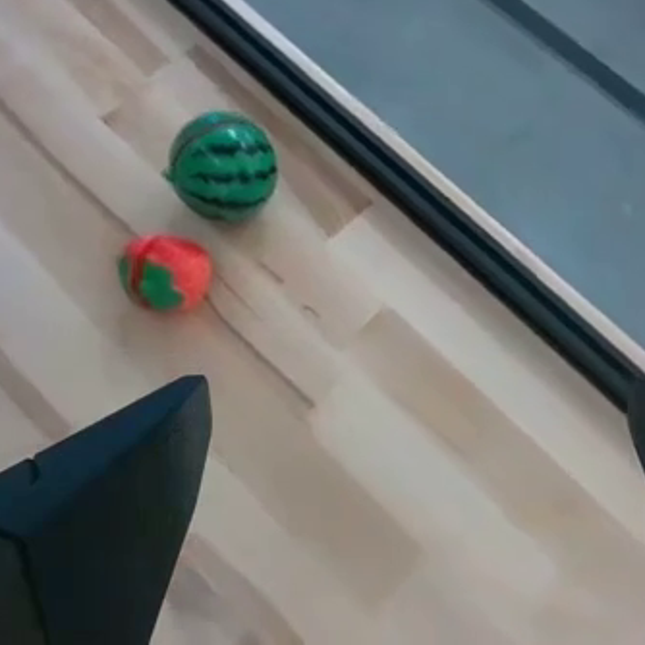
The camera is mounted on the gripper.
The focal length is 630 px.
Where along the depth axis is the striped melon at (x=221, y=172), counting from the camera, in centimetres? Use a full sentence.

The striped melon at (x=221, y=172) has a depth from the camera of 34.6cm.

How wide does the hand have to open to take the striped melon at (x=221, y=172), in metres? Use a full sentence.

Measured across, the striped melon at (x=221, y=172) comes to 0.059m.

